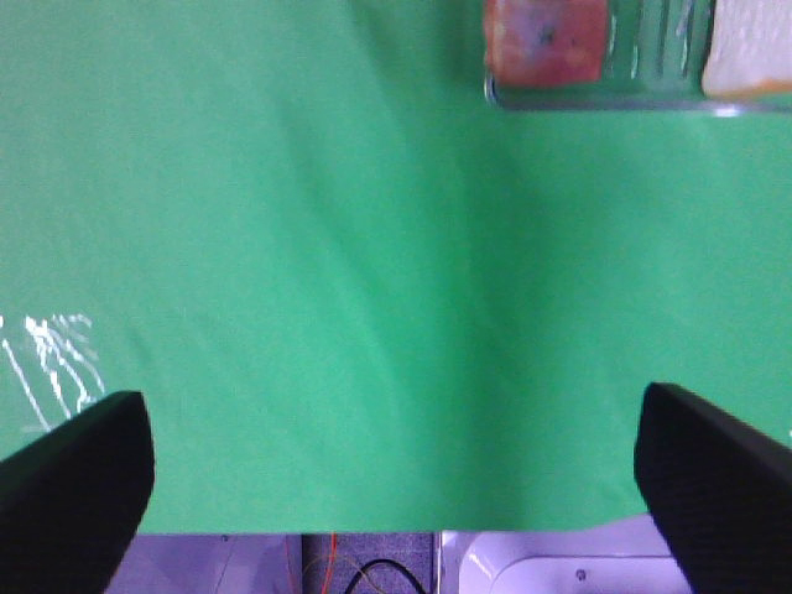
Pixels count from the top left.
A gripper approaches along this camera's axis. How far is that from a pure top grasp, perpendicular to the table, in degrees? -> ~17°
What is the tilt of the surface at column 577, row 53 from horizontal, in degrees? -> ~3°
